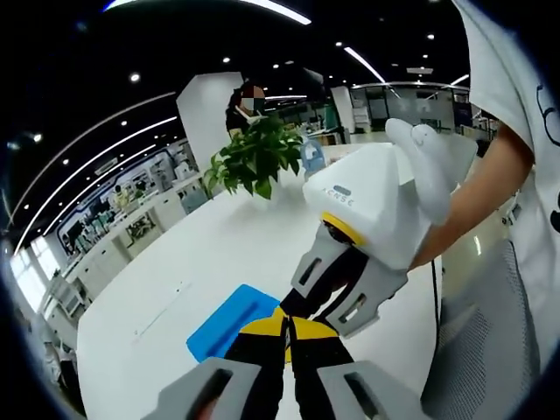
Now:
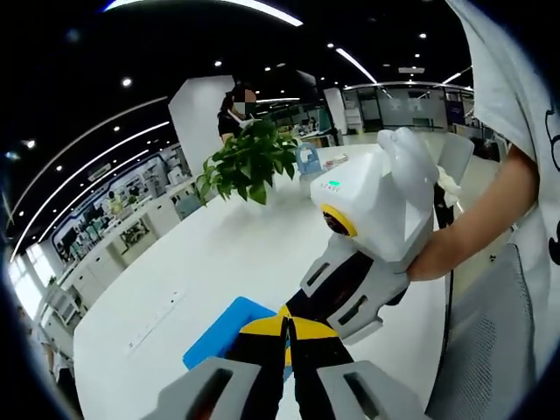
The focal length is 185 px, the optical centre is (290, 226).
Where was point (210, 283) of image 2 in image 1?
[214, 273]
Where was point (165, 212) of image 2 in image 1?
[172, 206]
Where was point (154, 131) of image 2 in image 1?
[161, 126]
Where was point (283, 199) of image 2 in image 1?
[287, 193]
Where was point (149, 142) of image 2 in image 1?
[156, 136]
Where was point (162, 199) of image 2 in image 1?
[168, 193]
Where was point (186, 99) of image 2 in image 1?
[194, 94]
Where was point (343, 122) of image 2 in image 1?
[351, 121]
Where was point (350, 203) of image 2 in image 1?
moved
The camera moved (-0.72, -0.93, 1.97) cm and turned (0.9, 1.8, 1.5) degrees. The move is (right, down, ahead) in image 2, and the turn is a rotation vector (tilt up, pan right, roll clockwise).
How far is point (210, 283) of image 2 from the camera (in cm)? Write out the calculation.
In image 1: (214, 273)
Lens distortion: too large to triangulate
Estimated depth: about 43.5 cm
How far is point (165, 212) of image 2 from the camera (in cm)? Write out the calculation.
In image 1: (172, 206)
Lens distortion: too large to triangulate
Estimated depth: about 209.8 cm
